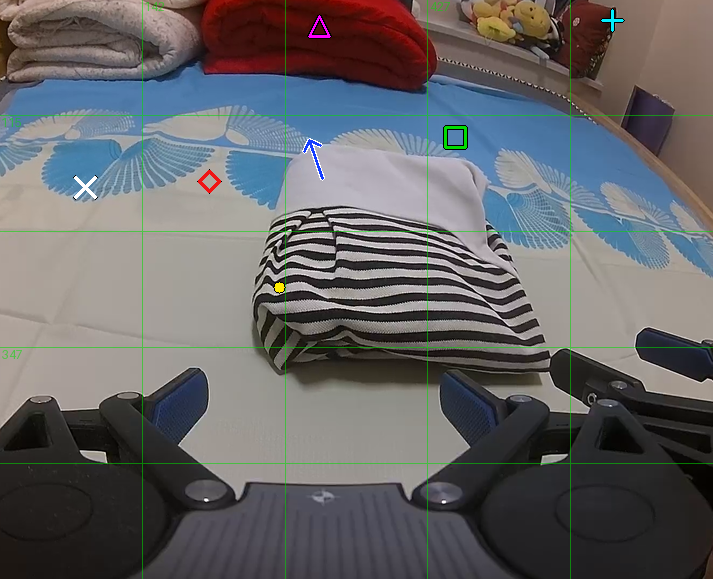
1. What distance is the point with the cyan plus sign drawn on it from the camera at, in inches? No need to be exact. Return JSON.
{"result_in": 43}
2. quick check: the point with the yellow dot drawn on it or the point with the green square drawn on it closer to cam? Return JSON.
{"result": "point with the yellow dot drawn on it"}
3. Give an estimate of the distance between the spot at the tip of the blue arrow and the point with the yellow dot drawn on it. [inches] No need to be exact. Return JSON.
{"result_in": 16}
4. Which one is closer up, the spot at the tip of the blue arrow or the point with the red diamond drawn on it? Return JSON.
{"result": "point with the red diamond drawn on it"}
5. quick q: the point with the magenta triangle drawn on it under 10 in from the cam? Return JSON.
{"result": false}
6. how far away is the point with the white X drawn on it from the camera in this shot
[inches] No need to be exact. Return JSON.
{"result_in": 17}
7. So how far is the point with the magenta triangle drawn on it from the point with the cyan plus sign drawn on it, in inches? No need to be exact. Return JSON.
{"result_in": 51}
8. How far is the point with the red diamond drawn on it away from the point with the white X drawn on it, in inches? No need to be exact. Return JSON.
{"result_in": 7}
